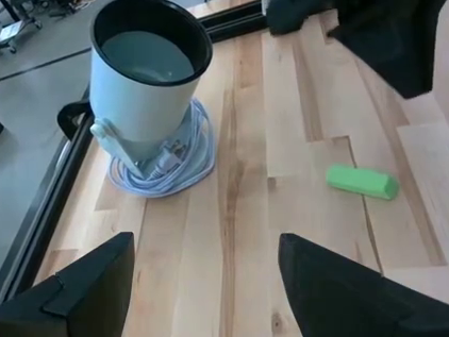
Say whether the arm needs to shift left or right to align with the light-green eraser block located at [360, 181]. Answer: right
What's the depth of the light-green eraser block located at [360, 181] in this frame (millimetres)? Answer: 315 mm
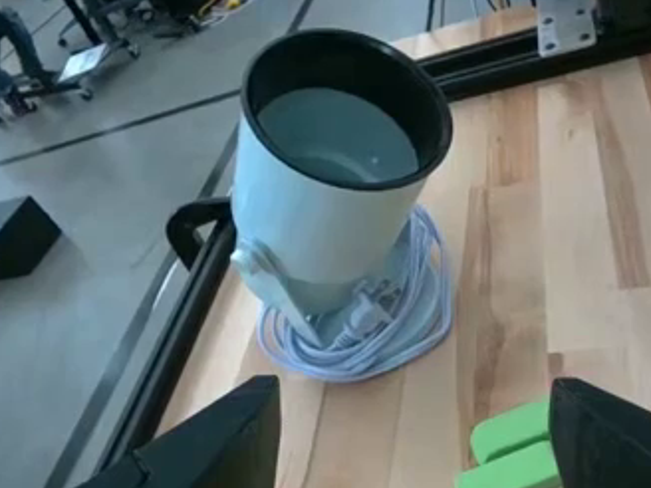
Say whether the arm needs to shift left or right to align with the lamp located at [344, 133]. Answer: left
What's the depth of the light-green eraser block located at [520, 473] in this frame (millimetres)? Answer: 324 mm
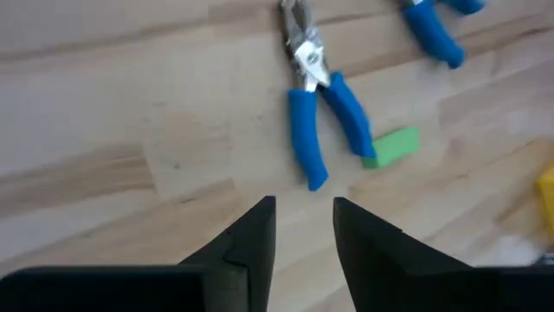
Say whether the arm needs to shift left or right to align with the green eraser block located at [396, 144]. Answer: right
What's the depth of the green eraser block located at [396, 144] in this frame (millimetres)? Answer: 245 mm
